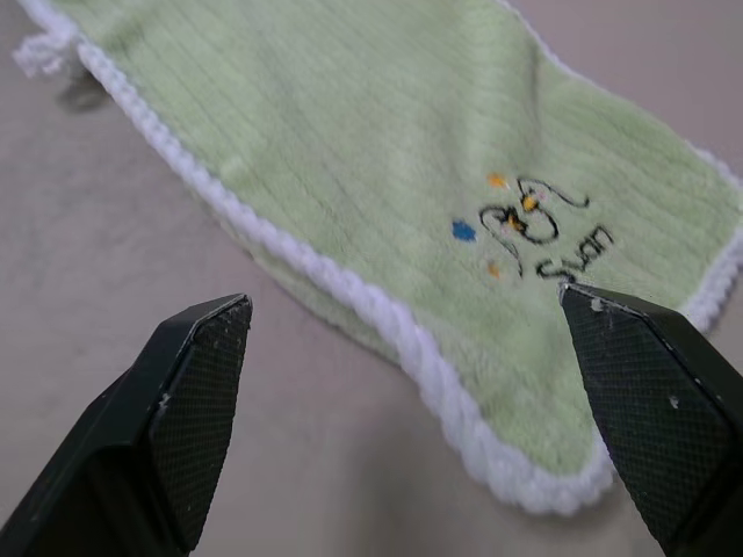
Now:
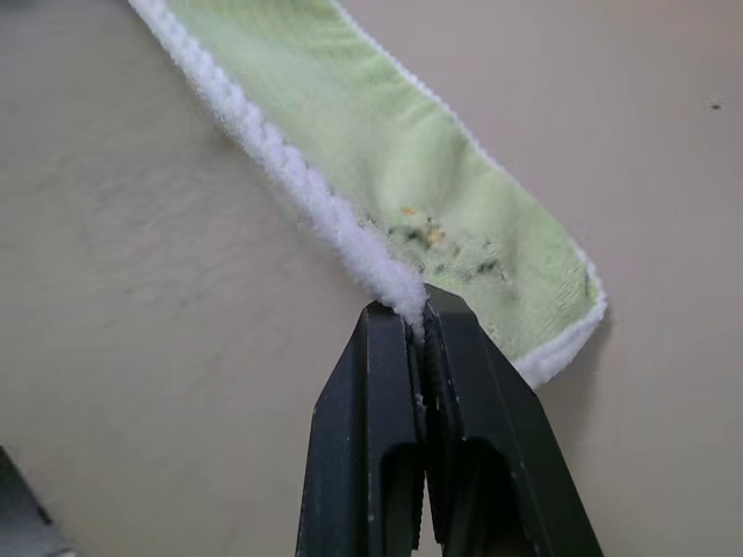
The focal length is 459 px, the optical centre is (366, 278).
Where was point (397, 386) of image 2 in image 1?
on the gripper
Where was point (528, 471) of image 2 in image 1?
on the gripper
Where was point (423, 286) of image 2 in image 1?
moved
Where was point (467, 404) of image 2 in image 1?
on the gripper
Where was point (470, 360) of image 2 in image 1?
on the gripper
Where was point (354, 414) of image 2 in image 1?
on the gripper
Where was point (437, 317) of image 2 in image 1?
on the gripper
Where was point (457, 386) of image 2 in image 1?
on the gripper
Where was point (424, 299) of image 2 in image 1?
moved
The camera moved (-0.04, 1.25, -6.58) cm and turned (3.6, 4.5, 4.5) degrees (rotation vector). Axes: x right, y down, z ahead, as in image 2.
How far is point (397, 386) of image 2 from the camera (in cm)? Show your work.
In image 1: it moves with the camera, so can't triangulate
Depth ≈ 6.4 cm
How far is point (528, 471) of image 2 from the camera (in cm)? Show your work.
In image 1: it moves with the camera, so can't triangulate
Depth ≈ 5.7 cm
